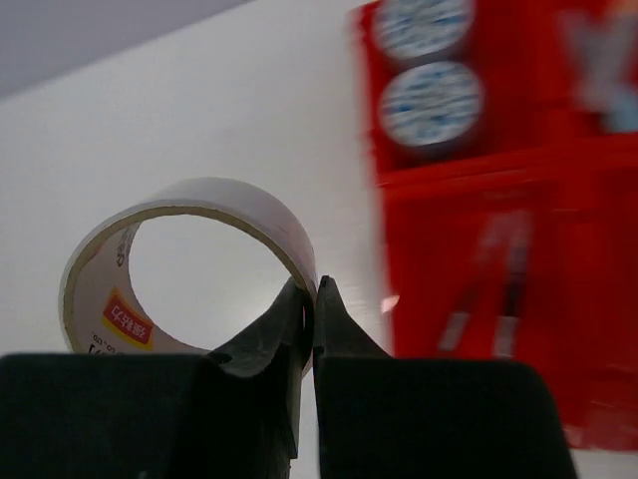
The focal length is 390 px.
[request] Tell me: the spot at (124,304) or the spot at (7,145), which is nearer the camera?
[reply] The spot at (124,304)
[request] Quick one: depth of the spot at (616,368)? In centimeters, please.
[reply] About 20.9 cm
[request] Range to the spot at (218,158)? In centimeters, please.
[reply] About 40.8 cm
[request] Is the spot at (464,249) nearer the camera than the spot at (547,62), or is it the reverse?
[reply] The spot at (547,62)
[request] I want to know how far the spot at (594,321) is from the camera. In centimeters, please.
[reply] About 21.5 cm
